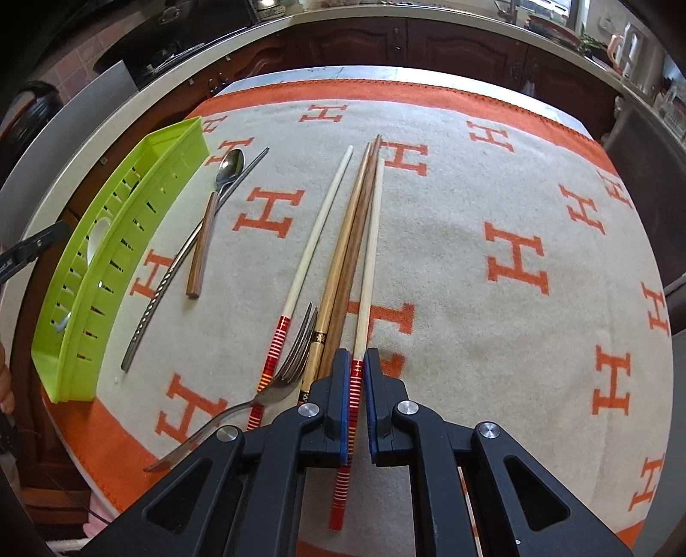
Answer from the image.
(1) So how far is the point at x=328, y=293 from the point at x=389, y=300? (in millimeters) Roughly is fine. Just the number.
Solution: 33
(2) Estimate the depth separation of the point at x=296, y=201 relative to the point at x=395, y=409. (in millimeters) Roughly is fine. Just the number.
Solution: 100
(3) What is the depth value of the red-banded chopstick at pixel x=365, y=274? (in millimeters) Roughly is fine. Just the number.
Solution: 150
(4) Which is the far one, the point at x=212, y=238 or the point at x=549, y=354?
Solution: point at x=212, y=238
(5) Compute the depth of the point at x=328, y=293 in camera coordinates. (in millimeters) Roughly is fine. Just the number.
Solution: 143
